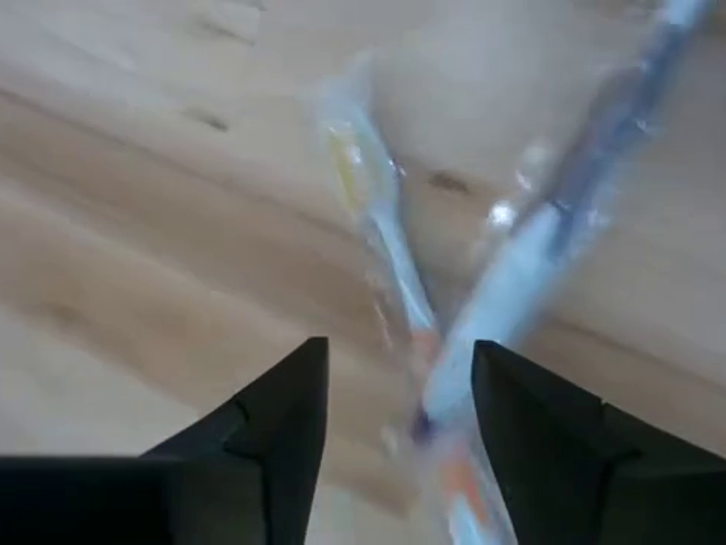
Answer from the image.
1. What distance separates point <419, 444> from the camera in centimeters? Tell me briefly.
14.9cm from the camera.
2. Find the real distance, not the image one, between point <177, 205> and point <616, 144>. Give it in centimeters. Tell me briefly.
About 13.1cm.
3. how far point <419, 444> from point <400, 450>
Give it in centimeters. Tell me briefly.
About 0.7cm, straight-line.
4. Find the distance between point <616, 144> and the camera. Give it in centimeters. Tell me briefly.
It's roughly 12.4cm from the lens.
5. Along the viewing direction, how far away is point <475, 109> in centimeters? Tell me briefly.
It's roughly 13.2cm from the lens.
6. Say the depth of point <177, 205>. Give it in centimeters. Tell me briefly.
Around 16.1cm.
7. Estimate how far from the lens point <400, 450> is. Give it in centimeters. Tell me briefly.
Looks like 15.1cm.
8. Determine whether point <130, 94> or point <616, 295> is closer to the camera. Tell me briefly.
That would be point <616, 295>.
